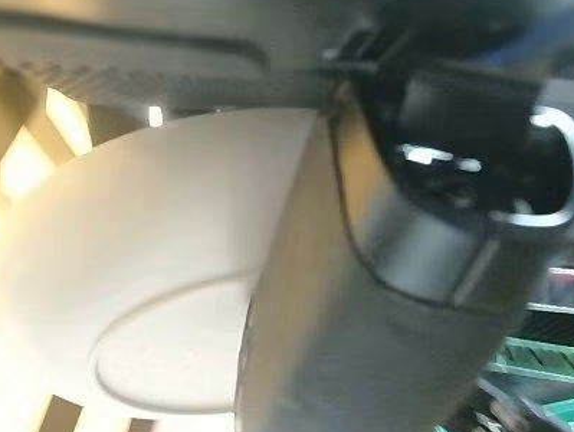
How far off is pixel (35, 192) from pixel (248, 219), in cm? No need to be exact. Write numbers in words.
Four centimetres
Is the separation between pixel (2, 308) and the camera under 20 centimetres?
Yes
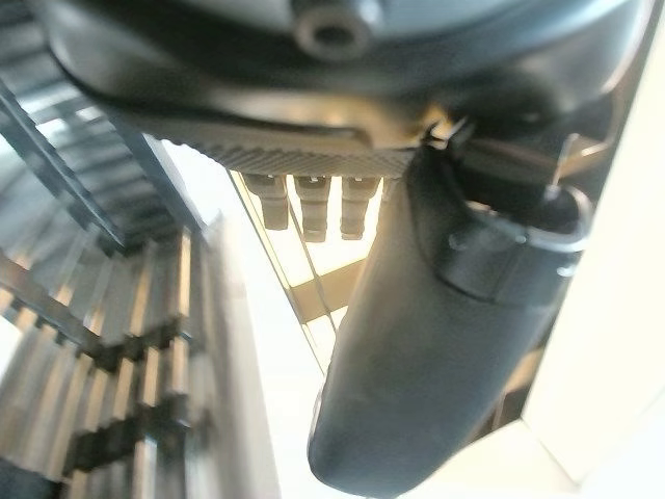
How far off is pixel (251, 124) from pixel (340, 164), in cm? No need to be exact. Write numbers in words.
Two centimetres
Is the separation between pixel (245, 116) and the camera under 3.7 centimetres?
No
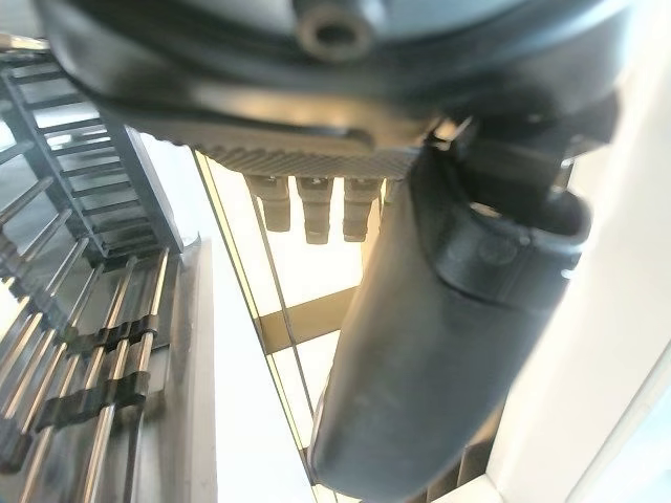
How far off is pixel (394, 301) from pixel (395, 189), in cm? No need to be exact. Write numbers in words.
Three centimetres
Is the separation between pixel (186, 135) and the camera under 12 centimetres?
Yes
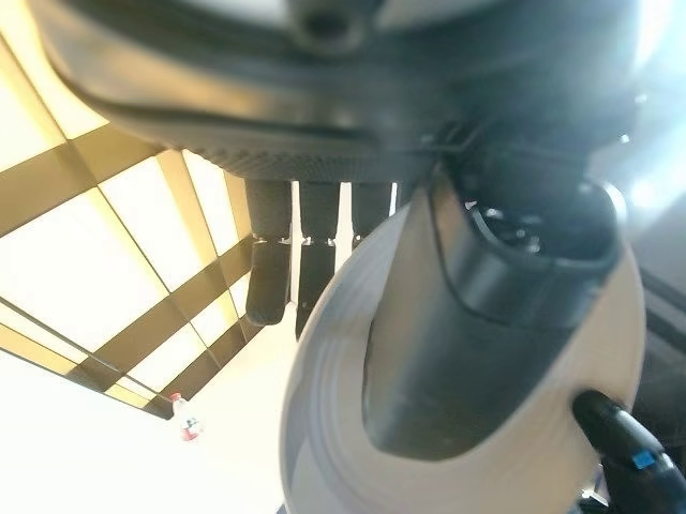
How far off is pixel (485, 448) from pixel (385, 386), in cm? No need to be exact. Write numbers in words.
Ten centimetres
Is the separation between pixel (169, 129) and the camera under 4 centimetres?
No
